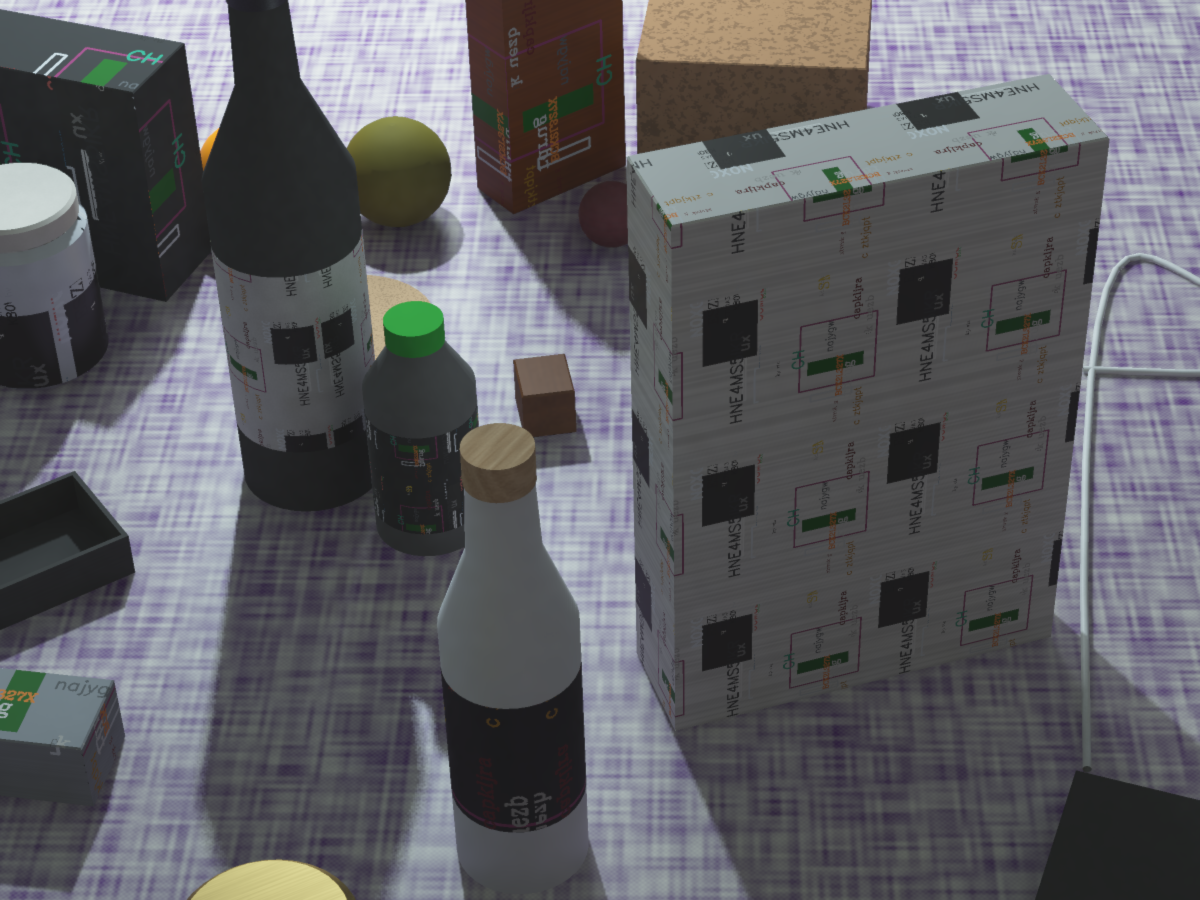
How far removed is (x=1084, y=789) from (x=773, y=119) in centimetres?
54.9

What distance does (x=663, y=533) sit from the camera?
114.3 cm

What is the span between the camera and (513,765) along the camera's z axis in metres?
1.075

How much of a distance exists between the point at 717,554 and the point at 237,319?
291 mm

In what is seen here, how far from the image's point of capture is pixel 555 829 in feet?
3.633

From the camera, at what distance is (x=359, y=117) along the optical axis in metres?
1.648

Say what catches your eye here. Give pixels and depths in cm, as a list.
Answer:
- box (747, 66): 151.6 cm
- block (545, 395): 136.4 cm

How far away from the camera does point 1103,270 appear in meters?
1.492

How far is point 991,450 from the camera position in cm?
115.7

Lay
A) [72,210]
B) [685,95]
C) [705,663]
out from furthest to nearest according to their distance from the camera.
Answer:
1. [685,95]
2. [72,210]
3. [705,663]

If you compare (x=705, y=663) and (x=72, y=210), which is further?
(x=72, y=210)

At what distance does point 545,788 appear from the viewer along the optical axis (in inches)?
42.84

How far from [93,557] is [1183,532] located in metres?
0.558

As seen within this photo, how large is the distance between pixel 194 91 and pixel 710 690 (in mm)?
679

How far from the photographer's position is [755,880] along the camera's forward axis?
112.9 cm

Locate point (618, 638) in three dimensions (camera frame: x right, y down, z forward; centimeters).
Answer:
(0.9, 9.3, 125.5)

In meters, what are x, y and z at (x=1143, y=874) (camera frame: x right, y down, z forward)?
(0.234, 0.183, 1.091)

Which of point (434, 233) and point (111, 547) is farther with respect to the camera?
point (434, 233)
